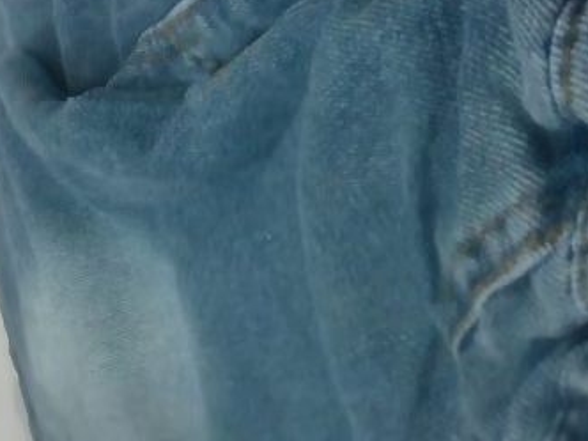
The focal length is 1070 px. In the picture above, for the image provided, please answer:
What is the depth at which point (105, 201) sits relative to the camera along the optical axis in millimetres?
330

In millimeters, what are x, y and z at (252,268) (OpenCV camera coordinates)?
(-11, 13, 290)

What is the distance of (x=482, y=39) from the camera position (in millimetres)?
172

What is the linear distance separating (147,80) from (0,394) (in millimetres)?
359

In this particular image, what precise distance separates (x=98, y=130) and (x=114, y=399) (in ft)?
0.372

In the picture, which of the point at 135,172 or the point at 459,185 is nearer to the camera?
the point at 459,185

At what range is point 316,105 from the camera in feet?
0.704

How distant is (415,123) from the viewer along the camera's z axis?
18.6 cm

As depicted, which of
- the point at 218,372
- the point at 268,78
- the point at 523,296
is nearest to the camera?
the point at 523,296

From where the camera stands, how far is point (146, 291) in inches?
13.60

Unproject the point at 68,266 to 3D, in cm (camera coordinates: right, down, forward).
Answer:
(-8.1, 1.6, 38.1)

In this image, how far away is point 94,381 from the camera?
0.387 metres

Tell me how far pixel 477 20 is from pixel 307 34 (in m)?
0.056

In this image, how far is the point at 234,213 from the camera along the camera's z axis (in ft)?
0.948

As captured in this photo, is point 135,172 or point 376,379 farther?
point 135,172

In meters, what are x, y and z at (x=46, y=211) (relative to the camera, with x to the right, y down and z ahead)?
(-0.088, -0.003, 0.379)

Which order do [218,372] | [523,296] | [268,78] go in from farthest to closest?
[218,372]
[268,78]
[523,296]

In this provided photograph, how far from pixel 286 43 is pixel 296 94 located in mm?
11

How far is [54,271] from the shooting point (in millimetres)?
390

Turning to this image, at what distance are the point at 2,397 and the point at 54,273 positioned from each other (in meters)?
0.240

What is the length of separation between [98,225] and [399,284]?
0.573 feet

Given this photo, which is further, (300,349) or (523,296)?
(300,349)

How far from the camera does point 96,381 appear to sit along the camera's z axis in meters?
0.386
